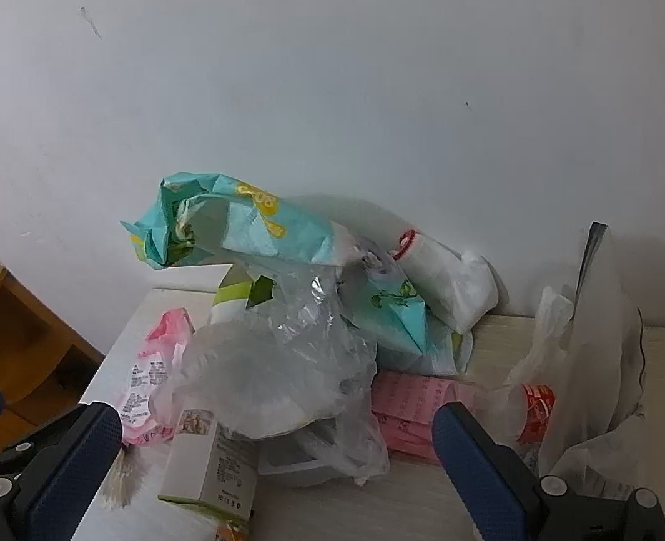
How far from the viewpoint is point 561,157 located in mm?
171

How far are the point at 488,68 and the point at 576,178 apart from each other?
0.076 m

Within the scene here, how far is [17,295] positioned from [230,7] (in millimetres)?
1112

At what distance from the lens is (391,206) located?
0.242 metres

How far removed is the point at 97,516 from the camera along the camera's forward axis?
0.219 m

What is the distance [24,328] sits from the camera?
106.1 centimetres

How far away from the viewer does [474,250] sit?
0.799 ft

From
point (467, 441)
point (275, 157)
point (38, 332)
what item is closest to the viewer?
point (467, 441)

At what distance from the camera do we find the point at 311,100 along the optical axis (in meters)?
0.203

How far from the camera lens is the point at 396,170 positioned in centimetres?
22.0

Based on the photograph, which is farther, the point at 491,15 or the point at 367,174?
the point at 367,174

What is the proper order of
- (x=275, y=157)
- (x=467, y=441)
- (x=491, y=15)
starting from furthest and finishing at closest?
(x=275, y=157) > (x=491, y=15) > (x=467, y=441)

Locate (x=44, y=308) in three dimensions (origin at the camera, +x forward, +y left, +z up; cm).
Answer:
(91.4, 85.4, -10.5)

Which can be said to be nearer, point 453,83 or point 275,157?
point 453,83

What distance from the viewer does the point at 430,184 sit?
219 mm

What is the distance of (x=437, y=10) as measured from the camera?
141 millimetres

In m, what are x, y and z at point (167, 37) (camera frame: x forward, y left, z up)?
(0.190, 0.096, 0.146)

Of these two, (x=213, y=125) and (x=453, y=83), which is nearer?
(x=453, y=83)

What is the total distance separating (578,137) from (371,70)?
4.37 inches

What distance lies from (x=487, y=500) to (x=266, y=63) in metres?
0.218

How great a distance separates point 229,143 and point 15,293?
1037 mm

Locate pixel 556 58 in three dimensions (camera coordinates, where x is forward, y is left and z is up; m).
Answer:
(0.135, -0.105, 0.097)

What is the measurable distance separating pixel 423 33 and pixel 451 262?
0.481 feet
